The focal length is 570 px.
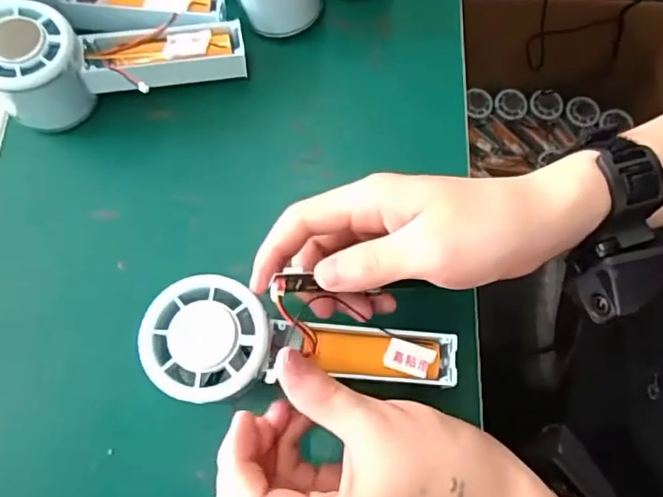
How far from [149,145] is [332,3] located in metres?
0.160

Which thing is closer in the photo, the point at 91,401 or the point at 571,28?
the point at 91,401

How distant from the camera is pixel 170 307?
0.890 ft

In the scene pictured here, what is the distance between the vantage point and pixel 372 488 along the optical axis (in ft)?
0.748

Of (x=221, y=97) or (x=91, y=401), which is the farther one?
(x=221, y=97)

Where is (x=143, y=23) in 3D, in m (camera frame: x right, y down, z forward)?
(-0.120, -0.144, 0.363)

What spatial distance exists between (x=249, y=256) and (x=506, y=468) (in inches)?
7.01

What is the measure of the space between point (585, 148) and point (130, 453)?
11.27 inches

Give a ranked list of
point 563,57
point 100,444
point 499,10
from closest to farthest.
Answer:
point 100,444
point 499,10
point 563,57

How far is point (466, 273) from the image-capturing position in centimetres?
25.2

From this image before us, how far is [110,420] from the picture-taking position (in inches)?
12.51

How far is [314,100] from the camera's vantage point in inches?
14.79

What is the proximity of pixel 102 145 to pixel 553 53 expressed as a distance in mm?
752

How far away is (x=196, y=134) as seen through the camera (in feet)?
1.204

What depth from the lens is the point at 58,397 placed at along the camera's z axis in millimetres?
320

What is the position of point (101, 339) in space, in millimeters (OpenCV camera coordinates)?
(-129, 51, 330)

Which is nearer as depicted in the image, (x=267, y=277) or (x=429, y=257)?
(x=429, y=257)

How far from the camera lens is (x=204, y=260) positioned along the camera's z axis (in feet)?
1.111

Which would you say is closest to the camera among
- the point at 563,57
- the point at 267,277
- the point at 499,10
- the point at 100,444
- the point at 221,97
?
the point at 267,277

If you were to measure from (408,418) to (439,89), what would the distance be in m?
0.224

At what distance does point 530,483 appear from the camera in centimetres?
25.2

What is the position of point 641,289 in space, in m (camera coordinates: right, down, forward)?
(0.154, 0.020, 0.274)

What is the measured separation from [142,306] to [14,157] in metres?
0.127
